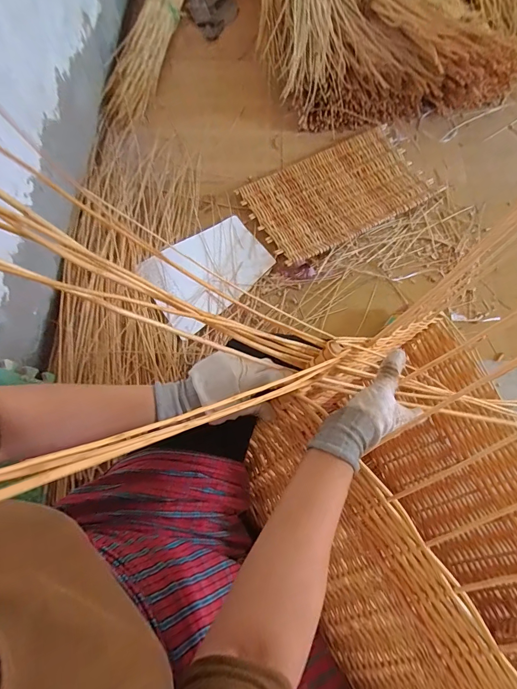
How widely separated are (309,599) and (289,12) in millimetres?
1530

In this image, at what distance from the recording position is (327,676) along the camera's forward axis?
1.640 feet

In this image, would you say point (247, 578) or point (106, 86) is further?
point (106, 86)

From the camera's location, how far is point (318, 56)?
41.78 inches

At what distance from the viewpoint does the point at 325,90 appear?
1.116m

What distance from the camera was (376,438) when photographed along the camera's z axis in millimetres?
431

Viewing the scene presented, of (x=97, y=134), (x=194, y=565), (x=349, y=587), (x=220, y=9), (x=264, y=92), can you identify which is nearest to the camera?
(x=194, y=565)

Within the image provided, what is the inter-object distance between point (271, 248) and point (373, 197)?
0.356m

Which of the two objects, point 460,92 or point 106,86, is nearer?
point 460,92

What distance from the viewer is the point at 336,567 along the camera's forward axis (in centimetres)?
53.1

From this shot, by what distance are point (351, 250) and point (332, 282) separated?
0.387 feet

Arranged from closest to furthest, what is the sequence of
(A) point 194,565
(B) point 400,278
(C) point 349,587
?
(A) point 194,565 → (C) point 349,587 → (B) point 400,278

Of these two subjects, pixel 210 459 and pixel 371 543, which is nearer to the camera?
pixel 371 543

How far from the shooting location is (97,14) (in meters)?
1.211

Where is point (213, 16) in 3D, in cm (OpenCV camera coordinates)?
(-16.7, -126.0, 143.7)

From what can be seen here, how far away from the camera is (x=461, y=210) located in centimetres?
107.7

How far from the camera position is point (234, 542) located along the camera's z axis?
530 mm

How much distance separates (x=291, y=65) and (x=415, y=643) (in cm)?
132.2

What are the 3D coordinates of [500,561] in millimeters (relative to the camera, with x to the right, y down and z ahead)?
(451, 402, 669)

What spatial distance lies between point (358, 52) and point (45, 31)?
2.701 feet

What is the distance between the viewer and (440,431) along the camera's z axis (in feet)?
2.336

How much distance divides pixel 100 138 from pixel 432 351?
115.2cm

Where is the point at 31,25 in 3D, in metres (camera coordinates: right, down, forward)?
(-0.526, -0.745, 0.898)
